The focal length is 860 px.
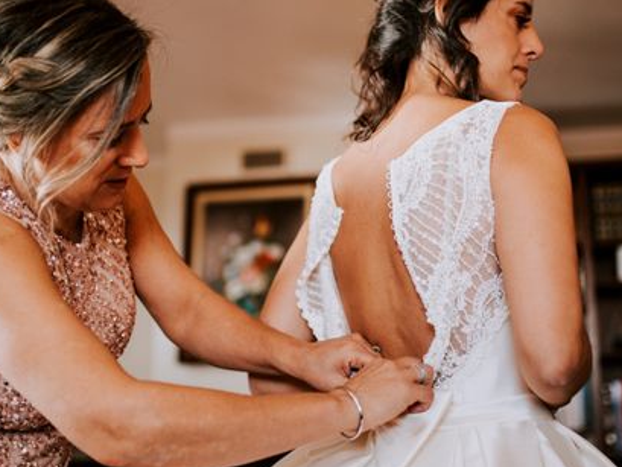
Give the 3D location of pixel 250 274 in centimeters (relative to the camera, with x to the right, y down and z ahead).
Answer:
(-36, 24, 517)

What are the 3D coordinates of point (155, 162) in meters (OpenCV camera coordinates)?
(-1.11, -0.51, 6.17)

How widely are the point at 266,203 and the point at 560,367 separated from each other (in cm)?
416

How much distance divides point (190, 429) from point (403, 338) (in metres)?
0.46

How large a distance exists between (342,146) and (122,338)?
393 centimetres

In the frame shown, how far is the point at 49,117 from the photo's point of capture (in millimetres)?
1155

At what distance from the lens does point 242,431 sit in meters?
1.07

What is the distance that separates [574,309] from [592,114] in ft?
13.7

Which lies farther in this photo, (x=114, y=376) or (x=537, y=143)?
(x=537, y=143)

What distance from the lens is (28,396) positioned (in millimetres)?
1022

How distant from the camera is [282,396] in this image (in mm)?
1136

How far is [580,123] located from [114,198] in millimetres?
4380

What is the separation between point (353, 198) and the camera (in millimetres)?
1476

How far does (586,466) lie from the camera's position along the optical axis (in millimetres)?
1252

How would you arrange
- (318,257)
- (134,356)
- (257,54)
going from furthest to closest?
(134,356) > (257,54) > (318,257)

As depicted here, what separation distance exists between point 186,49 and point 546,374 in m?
3.57

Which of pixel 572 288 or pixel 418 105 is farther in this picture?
pixel 418 105

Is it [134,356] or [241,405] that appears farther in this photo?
[134,356]

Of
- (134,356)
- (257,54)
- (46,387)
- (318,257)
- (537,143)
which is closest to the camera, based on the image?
(46,387)

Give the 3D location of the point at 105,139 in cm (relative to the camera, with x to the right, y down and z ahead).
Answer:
(-28, -13, 118)

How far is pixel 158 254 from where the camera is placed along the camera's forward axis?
61.0 inches

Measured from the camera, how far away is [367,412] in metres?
1.22

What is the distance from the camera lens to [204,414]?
1.05 metres
